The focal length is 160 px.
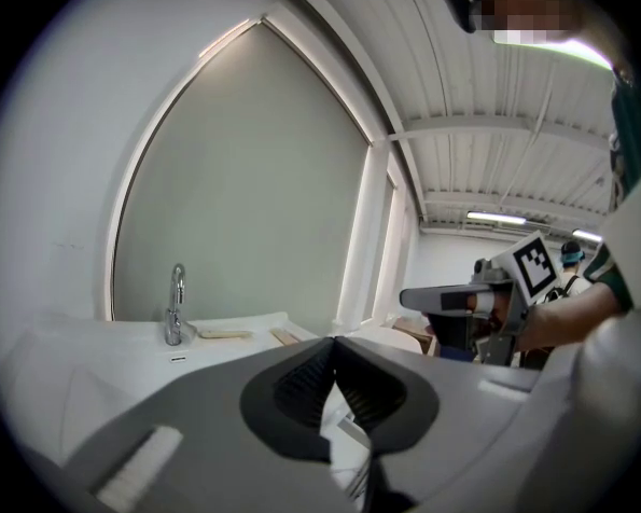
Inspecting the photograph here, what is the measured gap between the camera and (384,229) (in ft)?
7.264

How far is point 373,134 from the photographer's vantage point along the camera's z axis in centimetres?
146.8

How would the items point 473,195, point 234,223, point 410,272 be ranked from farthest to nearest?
point 410,272 > point 473,195 > point 234,223

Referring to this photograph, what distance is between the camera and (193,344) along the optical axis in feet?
1.300

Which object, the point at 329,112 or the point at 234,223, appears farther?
the point at 329,112

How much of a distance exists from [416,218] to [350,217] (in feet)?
8.347

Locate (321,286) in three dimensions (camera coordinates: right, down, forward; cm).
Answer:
(0.7, 22.9, 123.6)

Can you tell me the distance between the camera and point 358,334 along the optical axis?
1.403 metres

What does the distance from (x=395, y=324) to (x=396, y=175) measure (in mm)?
2058

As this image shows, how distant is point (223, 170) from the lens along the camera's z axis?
0.601m

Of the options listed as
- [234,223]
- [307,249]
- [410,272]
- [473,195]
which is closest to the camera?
[234,223]

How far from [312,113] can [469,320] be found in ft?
4.428

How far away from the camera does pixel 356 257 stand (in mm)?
1519

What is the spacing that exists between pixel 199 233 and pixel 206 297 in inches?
10.69

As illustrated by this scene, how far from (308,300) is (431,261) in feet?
11.078

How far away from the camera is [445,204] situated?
2.647 metres

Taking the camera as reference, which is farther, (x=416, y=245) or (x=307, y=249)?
(x=416, y=245)

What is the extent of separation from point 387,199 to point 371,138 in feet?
2.984

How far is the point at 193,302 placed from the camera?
0.565 metres

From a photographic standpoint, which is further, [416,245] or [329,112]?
[416,245]

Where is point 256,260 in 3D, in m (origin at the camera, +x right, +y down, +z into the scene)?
(-0.320, 0.018, 0.790)

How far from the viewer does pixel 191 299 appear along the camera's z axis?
0.558 metres

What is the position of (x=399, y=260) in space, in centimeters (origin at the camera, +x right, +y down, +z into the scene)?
(148.5, 6.7, 286.7)
